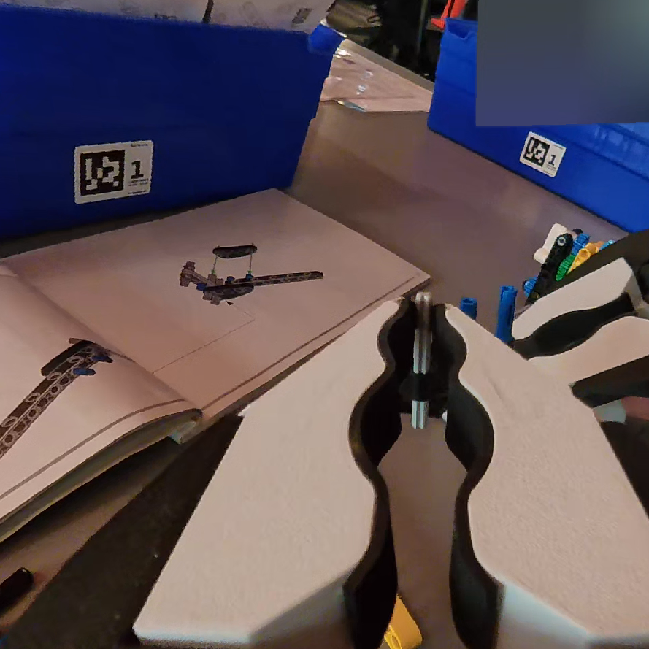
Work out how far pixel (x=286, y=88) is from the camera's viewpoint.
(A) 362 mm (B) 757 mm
(A)
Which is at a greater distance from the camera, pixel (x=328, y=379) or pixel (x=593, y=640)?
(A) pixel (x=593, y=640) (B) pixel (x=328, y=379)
(B)
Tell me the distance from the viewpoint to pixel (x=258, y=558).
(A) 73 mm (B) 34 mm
(A)
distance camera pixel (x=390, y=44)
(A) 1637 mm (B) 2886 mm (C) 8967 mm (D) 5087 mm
(B)
